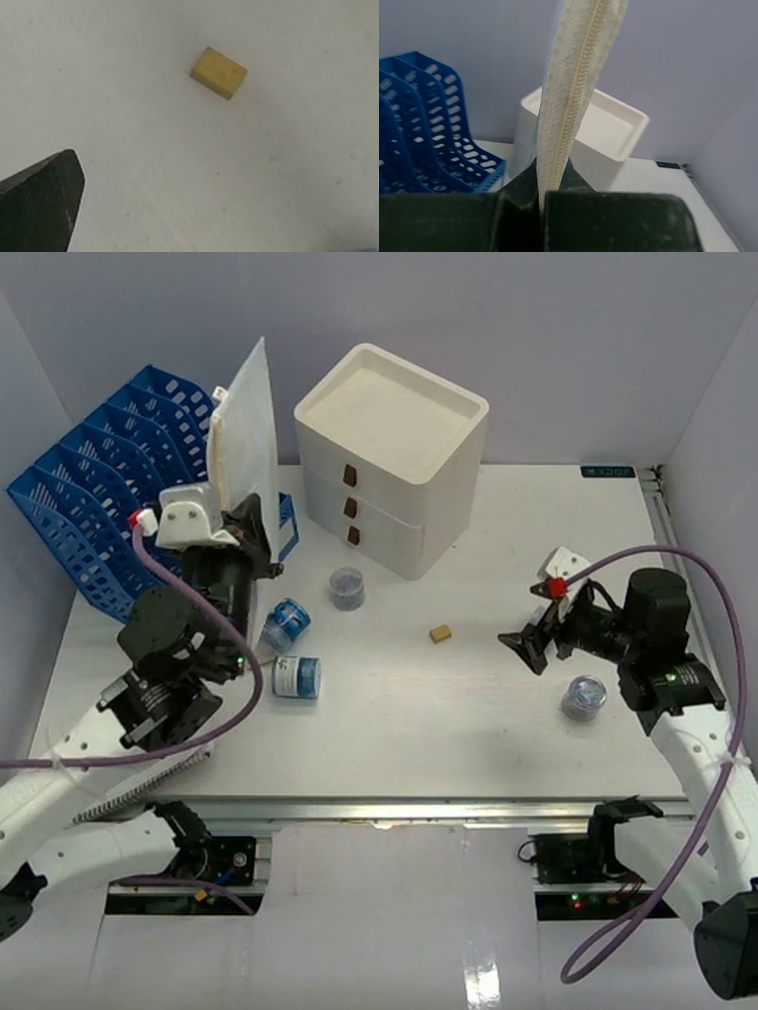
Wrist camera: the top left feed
Determine whether the tan block @ (218, 72) is narrower than 2 inches. Return a boolean. True
How long is the tan block @ (218, 72) in reality, in inches? 1.4 inches.
